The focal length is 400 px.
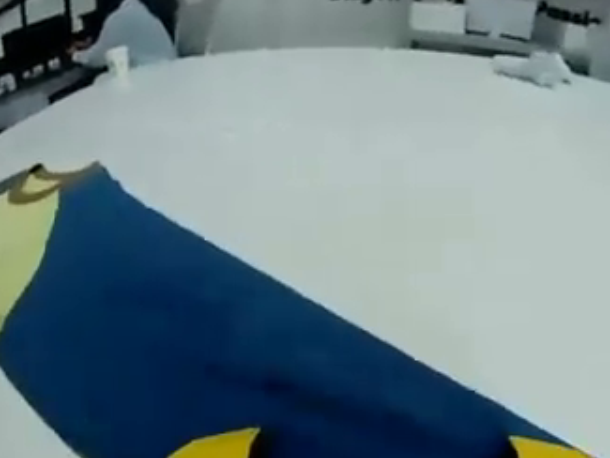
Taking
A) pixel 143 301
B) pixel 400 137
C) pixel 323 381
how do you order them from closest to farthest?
pixel 323 381
pixel 143 301
pixel 400 137

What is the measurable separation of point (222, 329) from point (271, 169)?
167 millimetres

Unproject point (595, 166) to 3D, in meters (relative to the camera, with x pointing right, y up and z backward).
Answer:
(0.260, 0.064, -0.289)

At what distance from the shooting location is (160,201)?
28.6 cm

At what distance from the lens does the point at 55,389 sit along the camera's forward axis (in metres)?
0.145

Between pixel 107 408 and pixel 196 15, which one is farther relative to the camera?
pixel 196 15

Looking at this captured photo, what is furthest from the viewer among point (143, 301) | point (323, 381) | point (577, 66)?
point (577, 66)

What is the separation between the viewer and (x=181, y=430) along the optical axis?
125mm

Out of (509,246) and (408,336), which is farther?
(509,246)

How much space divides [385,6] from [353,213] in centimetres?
244.6

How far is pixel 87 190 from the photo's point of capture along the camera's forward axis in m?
0.314

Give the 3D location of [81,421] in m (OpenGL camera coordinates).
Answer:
(-0.096, -0.074, -0.131)

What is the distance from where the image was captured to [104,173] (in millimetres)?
341

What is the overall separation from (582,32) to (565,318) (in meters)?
2.038

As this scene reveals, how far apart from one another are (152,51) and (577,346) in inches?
90.46

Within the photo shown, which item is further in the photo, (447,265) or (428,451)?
(447,265)

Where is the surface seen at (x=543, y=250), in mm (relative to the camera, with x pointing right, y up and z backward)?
(134, -11, -196)

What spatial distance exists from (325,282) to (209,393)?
0.081m

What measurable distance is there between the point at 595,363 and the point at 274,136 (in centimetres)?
32.4

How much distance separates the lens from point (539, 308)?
0.524 ft

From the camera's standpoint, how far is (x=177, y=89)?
652 mm

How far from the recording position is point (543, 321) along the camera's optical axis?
0.502 feet

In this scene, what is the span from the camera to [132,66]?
76.32 inches
